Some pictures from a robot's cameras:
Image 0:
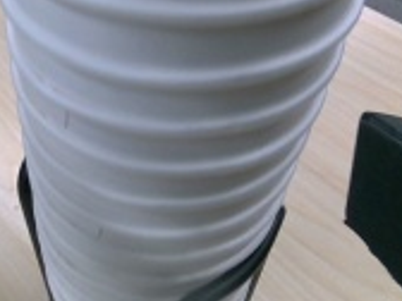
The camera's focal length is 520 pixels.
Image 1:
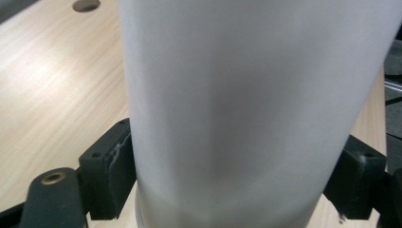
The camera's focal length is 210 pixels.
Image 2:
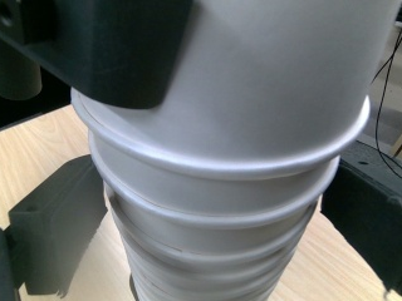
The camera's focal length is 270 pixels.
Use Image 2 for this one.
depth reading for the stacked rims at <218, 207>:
61 millimeters
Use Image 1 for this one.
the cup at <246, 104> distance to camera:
46 millimeters
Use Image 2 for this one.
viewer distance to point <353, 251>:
353 millimeters
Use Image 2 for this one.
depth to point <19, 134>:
505 millimeters
